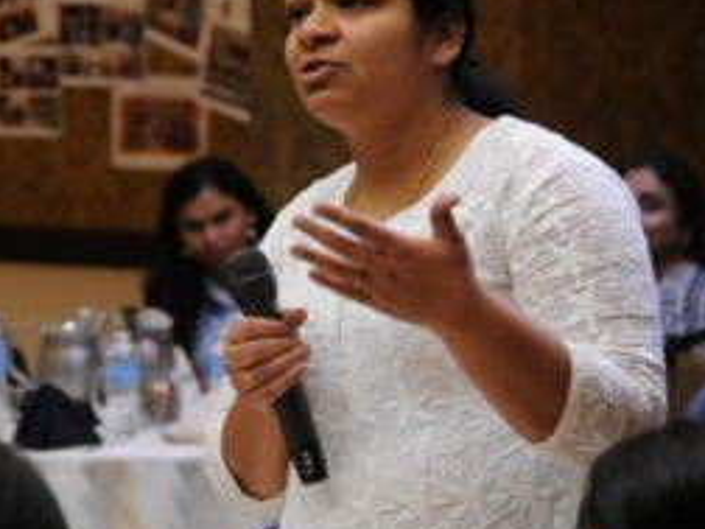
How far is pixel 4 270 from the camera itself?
9710 mm

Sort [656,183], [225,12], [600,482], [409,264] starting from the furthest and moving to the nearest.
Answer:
1. [225,12]
2. [656,183]
3. [409,264]
4. [600,482]

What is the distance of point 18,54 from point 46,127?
30cm

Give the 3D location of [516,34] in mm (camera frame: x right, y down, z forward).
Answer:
(461, -646, 7274)

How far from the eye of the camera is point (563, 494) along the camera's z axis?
271 cm

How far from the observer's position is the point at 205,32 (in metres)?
9.07

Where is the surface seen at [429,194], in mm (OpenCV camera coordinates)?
(83, -75, 2775)

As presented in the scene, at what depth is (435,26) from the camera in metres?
2.80

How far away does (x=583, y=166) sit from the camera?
2.69 metres

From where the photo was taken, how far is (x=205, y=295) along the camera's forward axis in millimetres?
6675

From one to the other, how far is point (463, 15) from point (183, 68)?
637 cm

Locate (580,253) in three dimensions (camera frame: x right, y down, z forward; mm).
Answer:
(234, -11, 2651)

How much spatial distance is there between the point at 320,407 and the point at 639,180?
4296 millimetres

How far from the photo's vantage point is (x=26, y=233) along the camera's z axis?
961cm

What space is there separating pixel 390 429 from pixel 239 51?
20.7 ft

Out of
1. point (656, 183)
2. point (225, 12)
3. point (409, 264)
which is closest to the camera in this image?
point (409, 264)

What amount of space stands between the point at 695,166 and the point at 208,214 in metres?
1.61

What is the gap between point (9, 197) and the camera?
9.71m

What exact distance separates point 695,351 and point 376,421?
3584 millimetres

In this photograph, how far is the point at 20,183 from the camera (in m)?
9.66

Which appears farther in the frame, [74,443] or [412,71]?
[74,443]

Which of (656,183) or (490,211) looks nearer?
(490,211)
